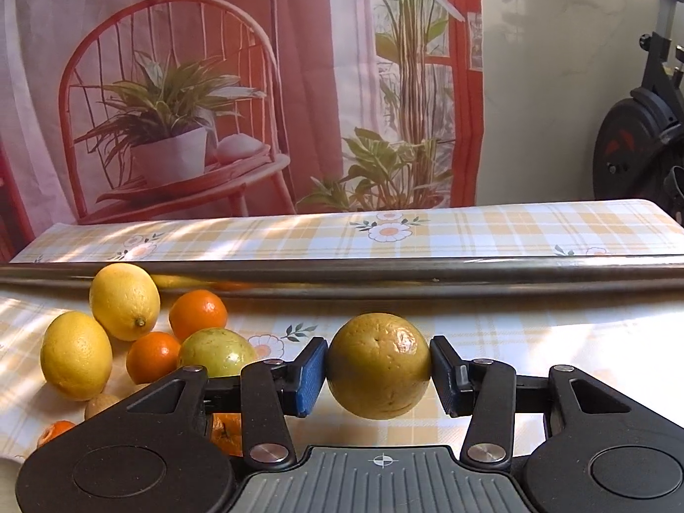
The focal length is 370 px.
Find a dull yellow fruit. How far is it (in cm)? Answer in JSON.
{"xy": [377, 364], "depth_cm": 12.3}
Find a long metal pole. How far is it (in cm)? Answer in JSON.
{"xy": [419, 277], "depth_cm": 24.0}
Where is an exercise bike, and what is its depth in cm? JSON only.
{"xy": [649, 154], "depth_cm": 75.4}
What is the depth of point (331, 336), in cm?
23.2
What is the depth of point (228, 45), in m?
0.519
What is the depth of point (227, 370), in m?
0.168
